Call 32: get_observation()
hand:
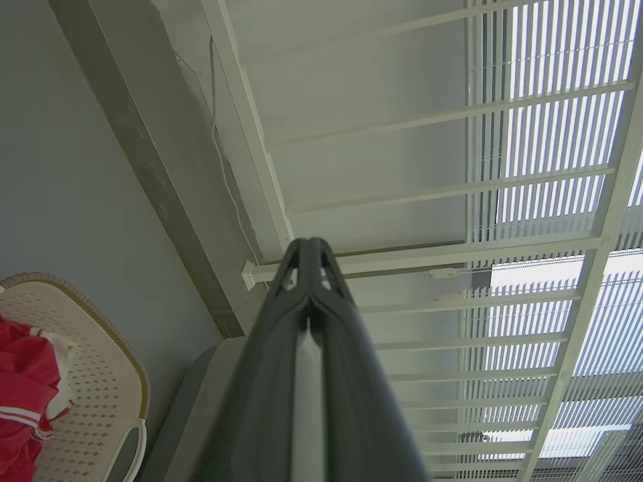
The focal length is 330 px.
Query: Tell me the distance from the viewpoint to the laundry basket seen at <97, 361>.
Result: 17.3 inches
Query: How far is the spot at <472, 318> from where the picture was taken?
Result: 44.7 inches
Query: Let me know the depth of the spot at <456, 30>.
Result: 31.2 inches
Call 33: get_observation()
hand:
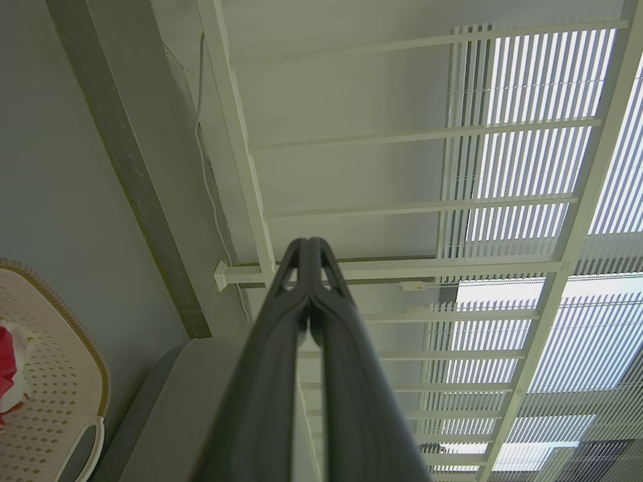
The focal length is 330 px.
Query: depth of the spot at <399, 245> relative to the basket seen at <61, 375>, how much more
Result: 25.9 inches
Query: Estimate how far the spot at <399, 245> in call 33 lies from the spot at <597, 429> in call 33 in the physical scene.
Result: 54.5 inches
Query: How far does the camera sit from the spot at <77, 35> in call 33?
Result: 20.0 inches
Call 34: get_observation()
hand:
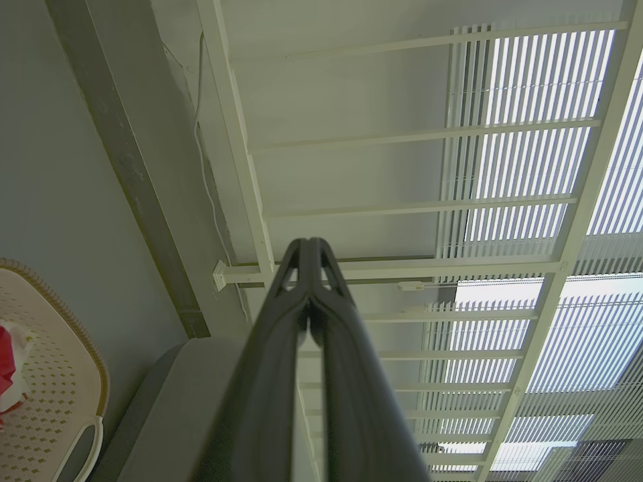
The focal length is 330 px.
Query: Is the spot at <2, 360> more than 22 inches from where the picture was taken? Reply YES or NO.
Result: NO
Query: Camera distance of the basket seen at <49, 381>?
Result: 16.7 inches
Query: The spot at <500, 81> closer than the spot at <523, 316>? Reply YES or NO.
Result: YES
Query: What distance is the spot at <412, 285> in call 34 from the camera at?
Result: 41.7 inches
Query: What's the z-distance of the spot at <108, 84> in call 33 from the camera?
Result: 21.8 inches
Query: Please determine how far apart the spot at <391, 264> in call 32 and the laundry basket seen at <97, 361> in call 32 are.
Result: 29.1 inches
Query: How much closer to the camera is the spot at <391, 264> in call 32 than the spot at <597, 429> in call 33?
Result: 22.3 inches
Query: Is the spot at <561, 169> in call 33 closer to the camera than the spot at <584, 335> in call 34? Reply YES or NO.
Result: YES
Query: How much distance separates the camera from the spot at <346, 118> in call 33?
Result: 36.1 inches
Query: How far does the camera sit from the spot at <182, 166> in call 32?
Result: 28.4 inches
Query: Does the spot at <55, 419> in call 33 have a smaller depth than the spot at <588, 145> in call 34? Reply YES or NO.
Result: YES
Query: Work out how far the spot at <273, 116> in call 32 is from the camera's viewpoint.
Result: 37.3 inches
